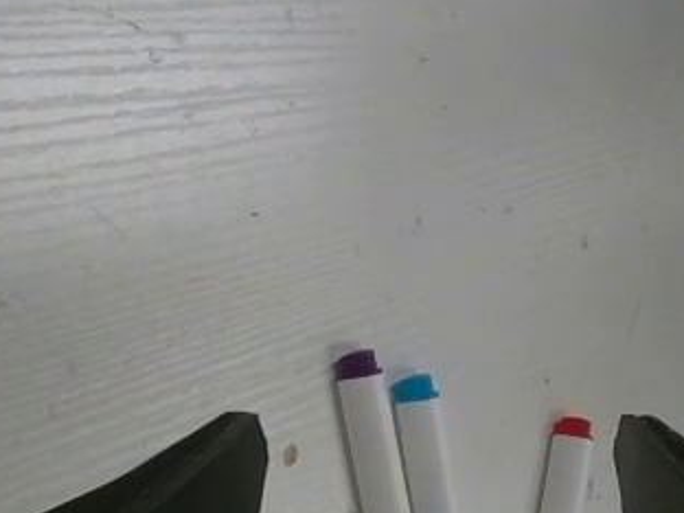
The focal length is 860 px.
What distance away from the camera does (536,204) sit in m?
0.282

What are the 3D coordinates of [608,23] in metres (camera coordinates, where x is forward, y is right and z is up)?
(0.313, 0.098, 0.086)

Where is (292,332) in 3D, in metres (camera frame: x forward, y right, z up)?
(0.234, -0.013, -0.021)

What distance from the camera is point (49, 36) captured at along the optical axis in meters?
0.218

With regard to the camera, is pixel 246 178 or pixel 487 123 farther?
pixel 487 123

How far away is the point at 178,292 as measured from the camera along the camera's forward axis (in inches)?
8.71

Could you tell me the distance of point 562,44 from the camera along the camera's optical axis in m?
0.299

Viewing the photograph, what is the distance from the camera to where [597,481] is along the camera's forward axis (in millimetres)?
277

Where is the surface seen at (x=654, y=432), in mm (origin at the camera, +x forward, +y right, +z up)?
(122, 47, -26)

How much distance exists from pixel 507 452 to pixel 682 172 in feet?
0.453

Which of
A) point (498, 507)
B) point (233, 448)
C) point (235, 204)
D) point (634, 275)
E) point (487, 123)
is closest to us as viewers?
point (233, 448)

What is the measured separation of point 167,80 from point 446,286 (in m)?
0.096

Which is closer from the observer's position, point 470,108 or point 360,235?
point 360,235

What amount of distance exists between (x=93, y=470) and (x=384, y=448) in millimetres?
75

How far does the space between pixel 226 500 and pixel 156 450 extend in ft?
0.284

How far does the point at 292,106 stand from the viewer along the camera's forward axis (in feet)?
0.804

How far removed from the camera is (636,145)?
311 mm

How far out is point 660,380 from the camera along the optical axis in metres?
0.298

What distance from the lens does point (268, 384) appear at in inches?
8.96

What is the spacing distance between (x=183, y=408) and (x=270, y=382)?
2.4 cm

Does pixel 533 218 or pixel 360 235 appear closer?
pixel 360 235

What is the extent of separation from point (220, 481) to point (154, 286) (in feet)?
0.325

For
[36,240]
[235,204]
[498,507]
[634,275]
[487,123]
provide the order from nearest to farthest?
[36,240]
[235,204]
[498,507]
[487,123]
[634,275]
